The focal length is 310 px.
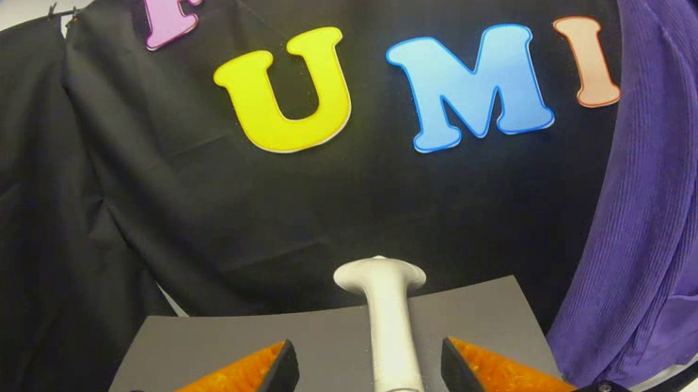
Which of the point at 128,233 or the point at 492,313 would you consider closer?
the point at 492,313

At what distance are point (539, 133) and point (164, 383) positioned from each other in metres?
0.936

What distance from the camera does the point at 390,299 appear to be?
0.941 feet

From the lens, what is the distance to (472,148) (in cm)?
69.8

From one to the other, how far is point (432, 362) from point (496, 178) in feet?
2.008

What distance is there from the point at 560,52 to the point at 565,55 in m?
0.021

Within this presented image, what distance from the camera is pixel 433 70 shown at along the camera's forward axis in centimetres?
63.6

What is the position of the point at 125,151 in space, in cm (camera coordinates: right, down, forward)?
(-56.8, -13.9, 62.8)

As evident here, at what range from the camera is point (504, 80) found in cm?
62.8

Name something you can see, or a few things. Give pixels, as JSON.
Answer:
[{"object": "steamer handle", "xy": [388, 330]}]

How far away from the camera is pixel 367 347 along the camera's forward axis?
270 millimetres

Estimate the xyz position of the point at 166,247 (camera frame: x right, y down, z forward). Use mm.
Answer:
(-502, 152, 726)

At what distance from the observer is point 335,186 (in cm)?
75.5

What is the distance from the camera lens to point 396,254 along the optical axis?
0.822m

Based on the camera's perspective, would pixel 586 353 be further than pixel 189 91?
No

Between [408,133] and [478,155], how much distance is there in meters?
0.184

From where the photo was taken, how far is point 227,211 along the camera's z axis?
29.16 inches

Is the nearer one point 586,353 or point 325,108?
point 586,353
